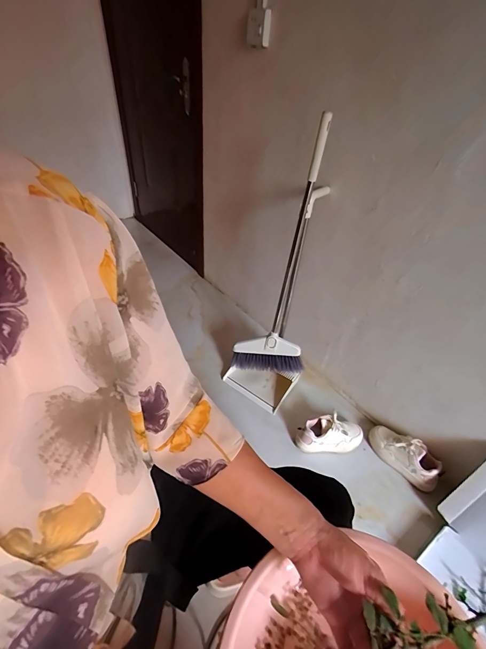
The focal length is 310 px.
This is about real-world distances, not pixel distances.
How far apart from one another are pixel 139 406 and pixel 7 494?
0.13 meters

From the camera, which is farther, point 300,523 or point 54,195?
point 300,523

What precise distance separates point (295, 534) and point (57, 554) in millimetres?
254

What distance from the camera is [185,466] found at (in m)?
0.37

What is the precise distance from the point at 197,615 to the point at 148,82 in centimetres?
196.6

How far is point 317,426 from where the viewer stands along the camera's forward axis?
3.629ft

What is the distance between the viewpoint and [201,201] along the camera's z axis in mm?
1650

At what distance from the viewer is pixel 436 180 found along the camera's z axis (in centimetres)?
72.9

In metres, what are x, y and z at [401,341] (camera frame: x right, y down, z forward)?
(0.527, 0.056, 1.032)

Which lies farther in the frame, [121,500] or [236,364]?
[236,364]

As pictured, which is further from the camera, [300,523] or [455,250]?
[455,250]

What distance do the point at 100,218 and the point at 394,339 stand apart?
3.400 ft

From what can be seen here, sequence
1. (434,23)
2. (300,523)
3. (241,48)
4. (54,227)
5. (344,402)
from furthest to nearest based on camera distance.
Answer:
(344,402)
(241,48)
(434,23)
(300,523)
(54,227)

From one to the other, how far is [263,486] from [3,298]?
0.33m

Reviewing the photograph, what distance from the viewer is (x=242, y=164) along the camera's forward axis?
132.2cm

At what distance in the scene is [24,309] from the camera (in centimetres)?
18.0

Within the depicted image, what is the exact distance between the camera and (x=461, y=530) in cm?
90.0

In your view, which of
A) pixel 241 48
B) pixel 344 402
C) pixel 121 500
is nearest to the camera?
pixel 121 500

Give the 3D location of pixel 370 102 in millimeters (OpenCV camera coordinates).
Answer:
(303, -526, 738)

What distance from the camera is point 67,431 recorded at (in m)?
0.20

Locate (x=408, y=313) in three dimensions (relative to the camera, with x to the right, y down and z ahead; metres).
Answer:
(0.521, -0.034, 0.980)

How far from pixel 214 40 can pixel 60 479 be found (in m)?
1.40

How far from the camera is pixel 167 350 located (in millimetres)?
328
